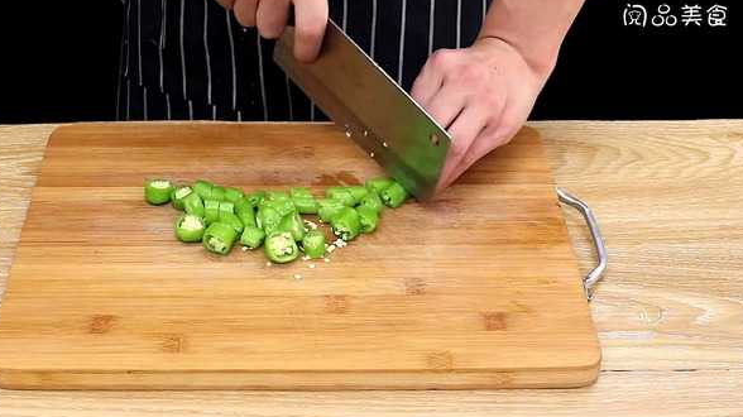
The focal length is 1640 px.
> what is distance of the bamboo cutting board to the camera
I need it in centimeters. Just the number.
109.5
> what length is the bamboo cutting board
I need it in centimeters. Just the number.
38.5
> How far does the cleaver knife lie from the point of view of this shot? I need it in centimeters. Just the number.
121.2
